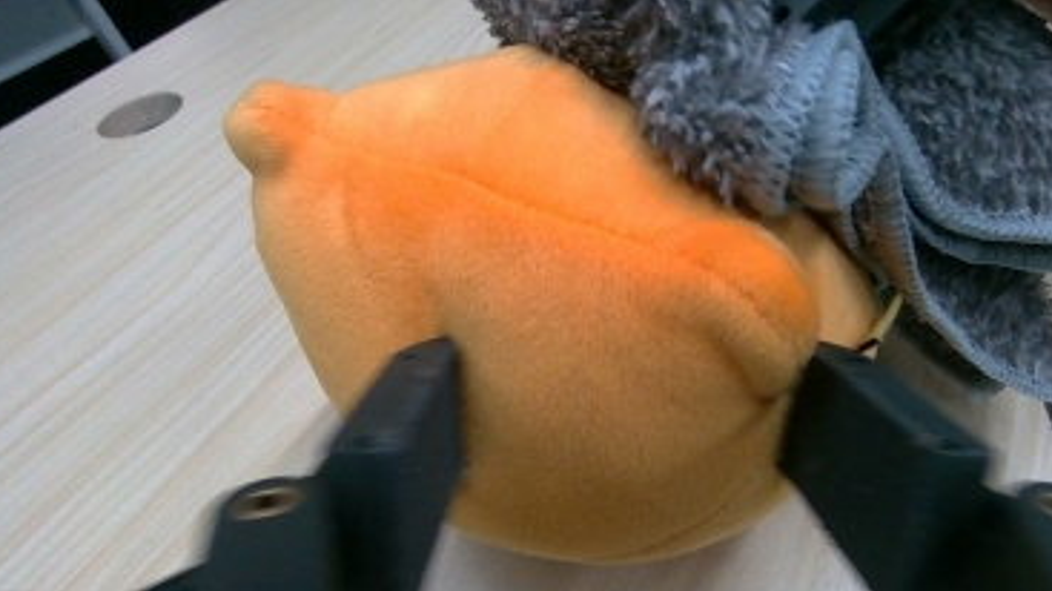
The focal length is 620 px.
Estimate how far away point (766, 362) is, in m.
0.084
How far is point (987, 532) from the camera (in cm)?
7.0
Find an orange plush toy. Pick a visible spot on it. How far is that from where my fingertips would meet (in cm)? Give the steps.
Where the fingertips would meet: pixel (623, 382), depth ≈ 11.4 cm
Orange plush toy: pixel (474, 213), depth ≈ 9.1 cm
Ahead = object depth - fingertip depth = 9.1 - 11.4 = -2.3 cm
Right of the fingertips ≈ -2.4 cm
Down from the fingertips ≈ -2.6 cm
Straight-line distance = √(ahead² + right² + down²) = √((-2.3)² + (-2.4)² + (-2.6)²) = 4.2 cm
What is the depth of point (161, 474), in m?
0.203
